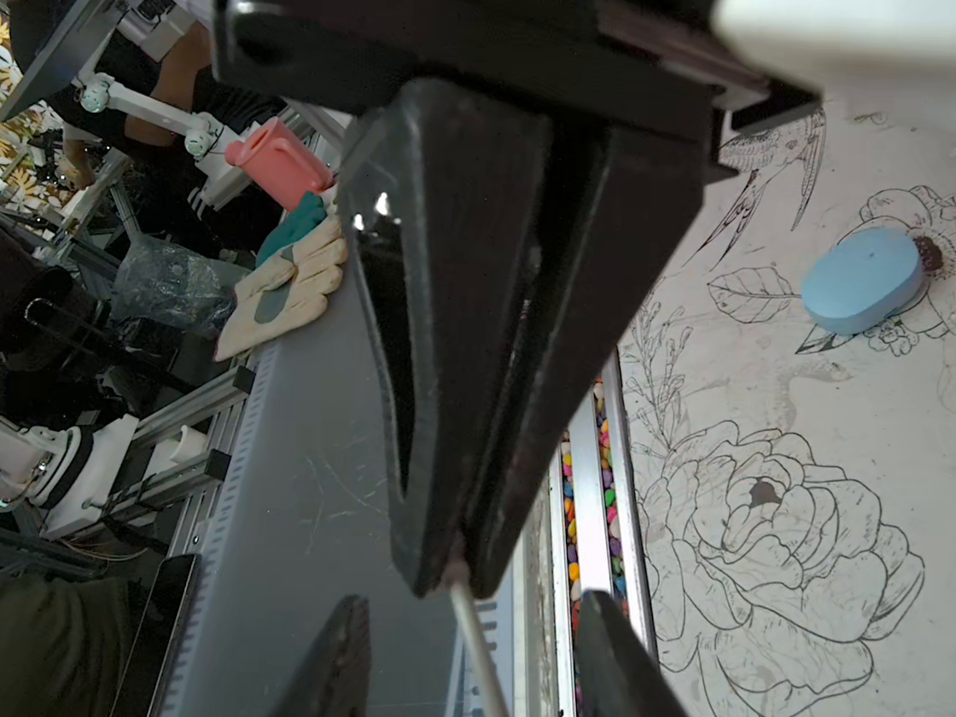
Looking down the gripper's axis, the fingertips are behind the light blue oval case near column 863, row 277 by 0.221 metres.
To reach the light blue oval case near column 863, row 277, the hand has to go right.
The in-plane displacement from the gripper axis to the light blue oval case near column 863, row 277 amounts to 0.208 metres right and 0.040 metres down.
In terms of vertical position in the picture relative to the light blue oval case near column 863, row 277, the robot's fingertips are further down.
